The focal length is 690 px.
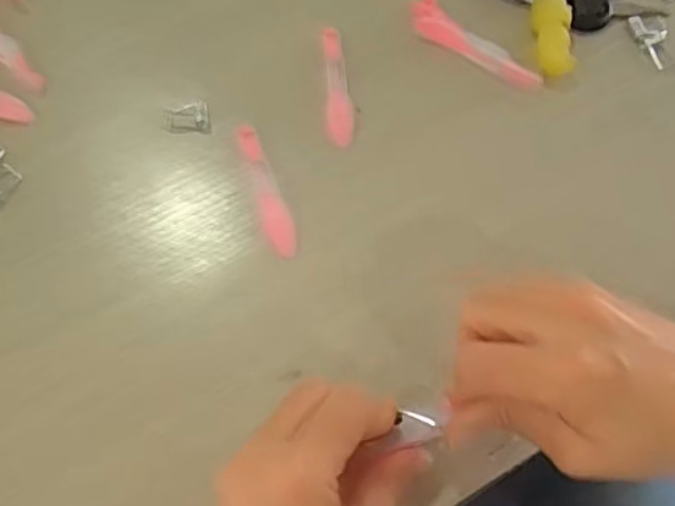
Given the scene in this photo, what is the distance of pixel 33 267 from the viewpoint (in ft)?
1.136

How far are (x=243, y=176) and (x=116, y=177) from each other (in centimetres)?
6.8

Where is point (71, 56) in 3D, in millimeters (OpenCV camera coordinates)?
(-155, -115, 400)

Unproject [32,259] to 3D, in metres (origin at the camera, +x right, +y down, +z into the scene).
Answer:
(-0.155, 0.003, 0.348)

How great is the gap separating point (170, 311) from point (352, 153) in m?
0.129

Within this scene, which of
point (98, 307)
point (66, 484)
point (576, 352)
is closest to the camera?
point (576, 352)

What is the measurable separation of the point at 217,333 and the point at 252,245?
50mm

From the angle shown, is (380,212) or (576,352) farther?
(380,212)

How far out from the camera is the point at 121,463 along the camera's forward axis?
309mm

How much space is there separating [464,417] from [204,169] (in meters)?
0.190

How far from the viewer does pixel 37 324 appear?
0.336m

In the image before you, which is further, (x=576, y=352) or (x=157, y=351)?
(x=157, y=351)

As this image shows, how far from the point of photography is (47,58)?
39.9 centimetres

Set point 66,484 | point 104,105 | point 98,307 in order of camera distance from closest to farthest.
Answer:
point 66,484
point 98,307
point 104,105

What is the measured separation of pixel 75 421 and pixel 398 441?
15.0cm

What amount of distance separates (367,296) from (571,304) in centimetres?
11.7

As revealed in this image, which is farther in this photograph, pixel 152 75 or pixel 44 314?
pixel 152 75

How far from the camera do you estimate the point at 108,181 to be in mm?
365

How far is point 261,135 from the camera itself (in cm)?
37.7

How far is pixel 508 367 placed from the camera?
0.824ft

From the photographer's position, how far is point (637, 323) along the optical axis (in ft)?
0.815

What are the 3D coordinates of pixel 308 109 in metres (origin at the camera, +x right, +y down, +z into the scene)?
(-0.016, -0.080, 0.384)

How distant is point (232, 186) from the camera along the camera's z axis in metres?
0.365
